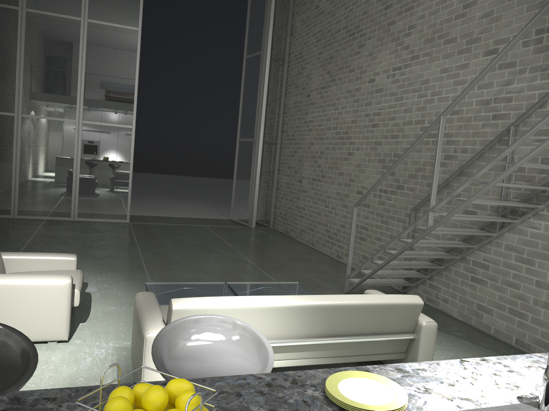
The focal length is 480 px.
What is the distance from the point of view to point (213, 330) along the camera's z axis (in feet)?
6.41

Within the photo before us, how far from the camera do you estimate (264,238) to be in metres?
9.59

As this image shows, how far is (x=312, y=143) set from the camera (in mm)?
9361

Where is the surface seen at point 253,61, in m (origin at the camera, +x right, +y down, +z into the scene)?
(-0.49, -3.35, 11.06)

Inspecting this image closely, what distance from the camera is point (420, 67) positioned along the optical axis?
624 centimetres

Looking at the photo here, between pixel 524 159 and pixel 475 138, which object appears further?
pixel 475 138

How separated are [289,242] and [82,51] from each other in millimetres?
5559

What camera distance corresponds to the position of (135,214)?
11353 mm

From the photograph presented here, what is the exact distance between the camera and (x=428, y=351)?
3.47 metres

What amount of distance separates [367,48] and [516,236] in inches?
162

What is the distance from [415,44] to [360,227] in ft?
9.17

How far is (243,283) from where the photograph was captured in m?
5.07

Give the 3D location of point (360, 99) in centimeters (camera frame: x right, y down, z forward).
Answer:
(138, -171, 769)

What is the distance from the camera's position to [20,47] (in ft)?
29.6

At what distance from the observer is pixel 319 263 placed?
770 centimetres

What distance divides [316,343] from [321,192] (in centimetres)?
579

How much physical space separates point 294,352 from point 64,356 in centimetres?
173

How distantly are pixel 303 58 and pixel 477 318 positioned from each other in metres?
6.75

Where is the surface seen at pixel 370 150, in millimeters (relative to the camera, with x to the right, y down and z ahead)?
(1477, -843, 7296)

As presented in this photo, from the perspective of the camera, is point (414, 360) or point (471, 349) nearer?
point (414, 360)

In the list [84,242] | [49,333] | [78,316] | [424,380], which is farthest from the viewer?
[84,242]

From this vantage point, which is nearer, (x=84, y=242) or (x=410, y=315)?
(x=410, y=315)

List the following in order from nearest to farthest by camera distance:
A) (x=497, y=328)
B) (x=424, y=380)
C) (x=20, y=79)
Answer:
1. (x=424, y=380)
2. (x=497, y=328)
3. (x=20, y=79)
